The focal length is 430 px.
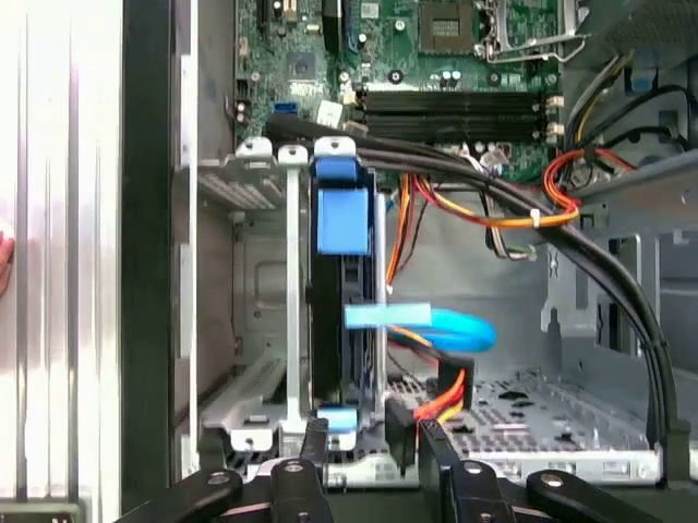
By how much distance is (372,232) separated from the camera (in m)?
0.193

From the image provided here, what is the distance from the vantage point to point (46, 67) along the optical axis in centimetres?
33.8

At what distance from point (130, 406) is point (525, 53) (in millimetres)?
342

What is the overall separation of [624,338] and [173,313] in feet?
1.021

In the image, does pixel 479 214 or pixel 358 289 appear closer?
pixel 358 289

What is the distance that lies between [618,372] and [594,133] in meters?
0.170

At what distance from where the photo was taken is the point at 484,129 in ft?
1.048

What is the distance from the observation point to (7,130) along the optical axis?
338mm

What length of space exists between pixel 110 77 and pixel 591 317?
399mm

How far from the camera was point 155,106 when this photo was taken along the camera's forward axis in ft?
0.542

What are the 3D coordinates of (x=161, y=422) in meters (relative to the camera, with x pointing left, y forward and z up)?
(0.072, 0.165, -0.060)

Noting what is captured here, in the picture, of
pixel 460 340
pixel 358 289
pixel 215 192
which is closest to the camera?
pixel 358 289

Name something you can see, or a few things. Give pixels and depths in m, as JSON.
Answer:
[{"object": "blue-railed silver disk", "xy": [340, 316], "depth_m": 0.186}]

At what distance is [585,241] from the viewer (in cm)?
23.4

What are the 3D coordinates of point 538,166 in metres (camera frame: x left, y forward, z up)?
(-0.143, 0.325, 0.076)

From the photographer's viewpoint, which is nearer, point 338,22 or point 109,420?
point 338,22

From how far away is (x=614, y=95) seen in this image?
33.3 centimetres

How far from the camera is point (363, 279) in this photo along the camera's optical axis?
191 millimetres
